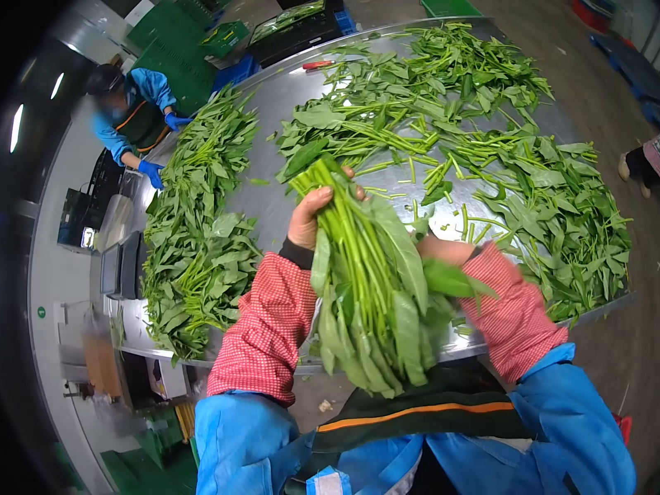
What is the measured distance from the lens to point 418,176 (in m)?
0.55

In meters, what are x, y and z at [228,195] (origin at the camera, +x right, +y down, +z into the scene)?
(-0.341, -0.172, 0.787)

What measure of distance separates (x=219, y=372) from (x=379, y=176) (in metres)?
0.52

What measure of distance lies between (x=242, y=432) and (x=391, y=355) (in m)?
0.22

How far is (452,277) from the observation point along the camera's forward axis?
0.27 metres

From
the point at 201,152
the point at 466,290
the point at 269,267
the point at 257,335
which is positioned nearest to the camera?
the point at 466,290

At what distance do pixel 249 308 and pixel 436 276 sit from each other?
23.4cm

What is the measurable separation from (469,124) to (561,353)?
552 millimetres

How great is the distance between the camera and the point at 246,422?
20.8 cm

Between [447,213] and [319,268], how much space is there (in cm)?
36.3

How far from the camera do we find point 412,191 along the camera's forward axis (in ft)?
1.77

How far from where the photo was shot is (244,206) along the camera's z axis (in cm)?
75.0

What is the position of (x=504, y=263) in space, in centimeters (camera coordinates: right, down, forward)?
(22.9, 2.0, 27.5)

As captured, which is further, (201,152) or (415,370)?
(201,152)

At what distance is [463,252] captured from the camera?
312 mm

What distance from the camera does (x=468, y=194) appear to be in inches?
19.36

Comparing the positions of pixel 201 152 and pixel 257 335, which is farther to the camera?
pixel 201 152

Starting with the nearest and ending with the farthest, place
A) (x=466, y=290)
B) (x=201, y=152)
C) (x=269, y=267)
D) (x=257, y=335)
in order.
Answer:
(x=466, y=290), (x=257, y=335), (x=269, y=267), (x=201, y=152)

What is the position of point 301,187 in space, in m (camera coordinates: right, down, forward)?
(-0.036, -0.073, 0.301)

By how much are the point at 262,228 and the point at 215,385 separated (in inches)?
19.79

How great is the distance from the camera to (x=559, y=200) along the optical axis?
1.159ft

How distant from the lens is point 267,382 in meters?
0.27
